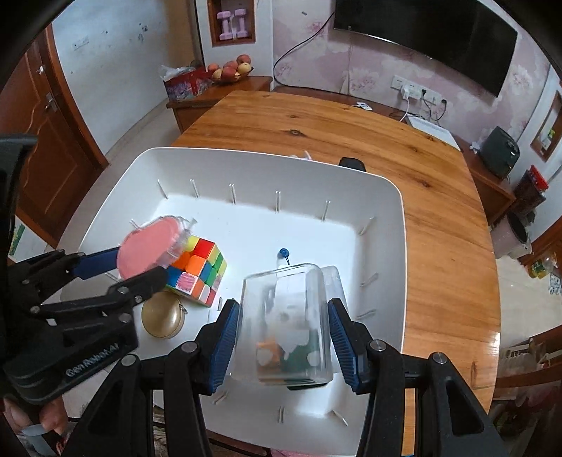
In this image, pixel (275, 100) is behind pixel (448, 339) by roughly 24.7 cm.
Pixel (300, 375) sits 9.3 cm from the camera.
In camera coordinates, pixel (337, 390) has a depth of 17.9 cm.
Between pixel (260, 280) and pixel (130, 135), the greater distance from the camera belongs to pixel (130, 135).
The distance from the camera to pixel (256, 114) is 40.8 cm.
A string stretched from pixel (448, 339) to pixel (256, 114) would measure 53.3 cm.
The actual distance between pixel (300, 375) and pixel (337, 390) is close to 12.6 cm.
